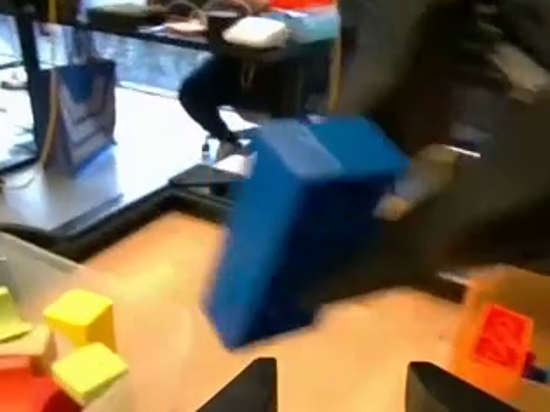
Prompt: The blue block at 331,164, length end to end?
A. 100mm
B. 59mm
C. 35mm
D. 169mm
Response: B.

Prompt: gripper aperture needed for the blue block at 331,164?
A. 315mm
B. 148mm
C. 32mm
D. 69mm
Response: C.

